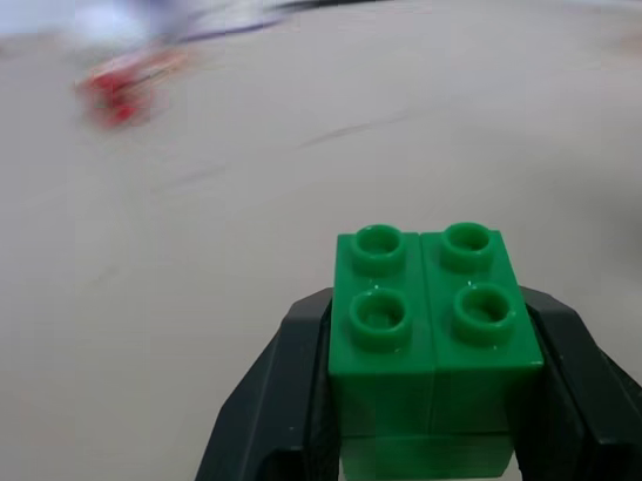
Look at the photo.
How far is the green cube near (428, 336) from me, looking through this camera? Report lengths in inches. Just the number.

2.8

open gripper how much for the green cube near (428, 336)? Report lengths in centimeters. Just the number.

3.1

